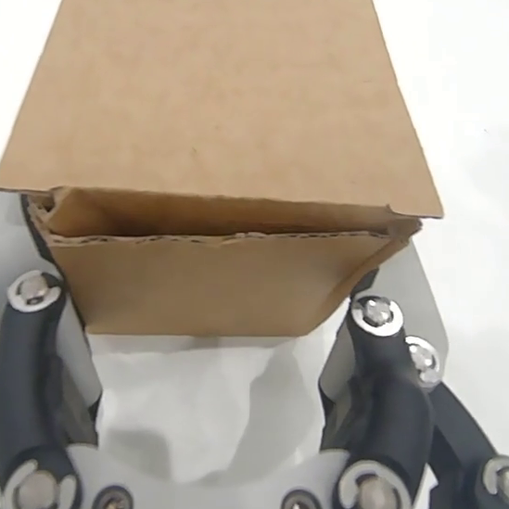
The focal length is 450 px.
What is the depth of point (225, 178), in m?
0.082
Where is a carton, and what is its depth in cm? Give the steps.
Pixel: (220, 104)
Opposite edges: (9, 137), (429, 169)
Span in the image = √((429 - 9)² + (169 - 137)²) = 421 px
Actual span ≈ 8.3 cm
Distance from the camera = focal length · actual span / span in the image = 450 · 8.3 / 421 = 8.9 cm
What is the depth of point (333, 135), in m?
0.091
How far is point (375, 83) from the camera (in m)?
0.100
